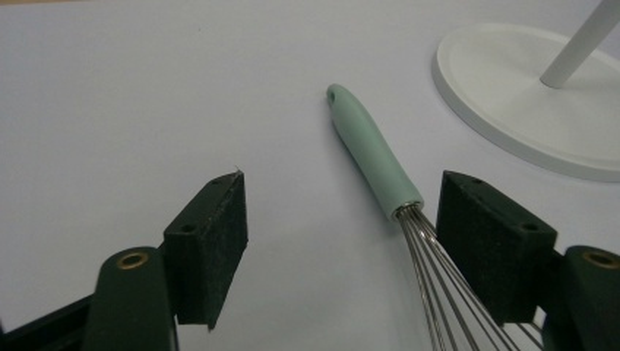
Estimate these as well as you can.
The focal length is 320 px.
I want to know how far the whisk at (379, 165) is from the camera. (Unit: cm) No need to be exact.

19 centimetres

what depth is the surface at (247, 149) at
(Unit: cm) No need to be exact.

22 centimetres

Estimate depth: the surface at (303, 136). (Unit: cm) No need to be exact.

23 centimetres

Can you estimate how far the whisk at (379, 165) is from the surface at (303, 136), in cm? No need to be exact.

6 centimetres

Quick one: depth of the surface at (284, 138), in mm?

224 millimetres

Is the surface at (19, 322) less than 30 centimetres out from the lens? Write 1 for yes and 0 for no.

1

